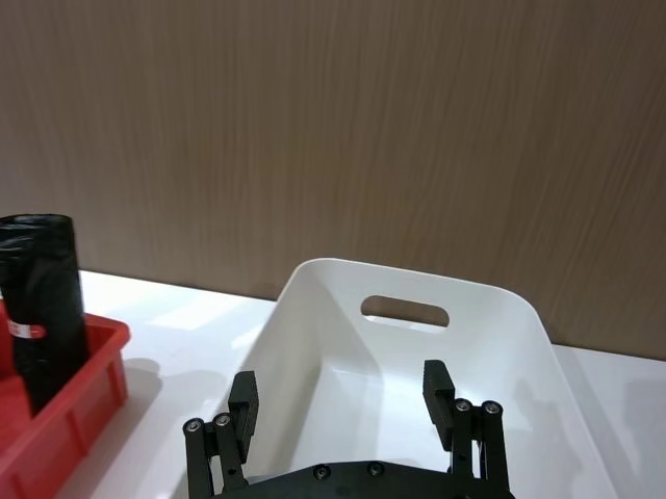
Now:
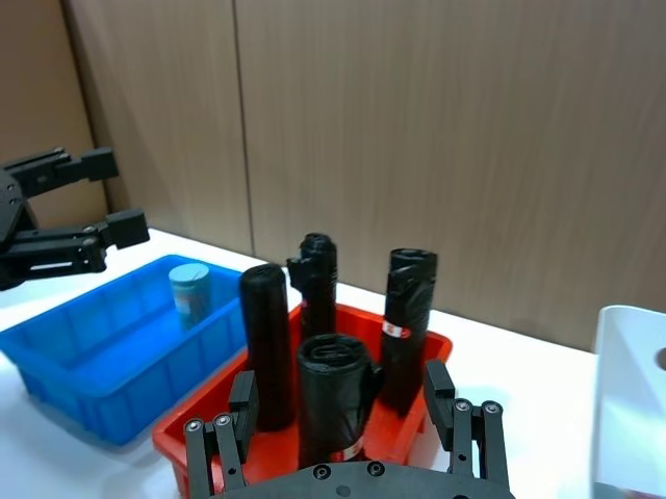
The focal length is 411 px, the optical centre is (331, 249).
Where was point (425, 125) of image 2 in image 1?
[93, 47]
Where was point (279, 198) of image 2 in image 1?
out of view
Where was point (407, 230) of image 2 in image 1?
[111, 190]
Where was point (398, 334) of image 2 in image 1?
[26, 334]
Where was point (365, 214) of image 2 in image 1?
[55, 174]
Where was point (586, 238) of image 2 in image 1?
[300, 183]
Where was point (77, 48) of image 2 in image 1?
out of view
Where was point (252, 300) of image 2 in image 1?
out of view
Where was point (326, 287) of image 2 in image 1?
out of view
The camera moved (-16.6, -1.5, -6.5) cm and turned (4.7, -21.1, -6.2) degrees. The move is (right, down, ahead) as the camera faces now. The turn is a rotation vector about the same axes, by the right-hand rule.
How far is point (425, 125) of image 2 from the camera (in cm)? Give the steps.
In image 1: (93, 47)
Lens distortion: small
With the camera's turn undone = (93, 47) rotated by (-4.7, 21.1, 6.2) degrees = (288, 94)
Shift in x = 288 − 425 = -137 px
Pixels from centre = 288 − 331 = -43 px
Depth = (focal length × move right − pixels from centre × move ahead) / shift = (411 × (-16.6) − (-43) × (-6.5)) / (-137) = (-6822.6 − 279.5) / (-137) = -7102.1 / (-137) = 51.8 cm
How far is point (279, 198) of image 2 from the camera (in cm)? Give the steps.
In image 1: out of view, so can't triangulate
Estimated depth ≈ 67.1 cm
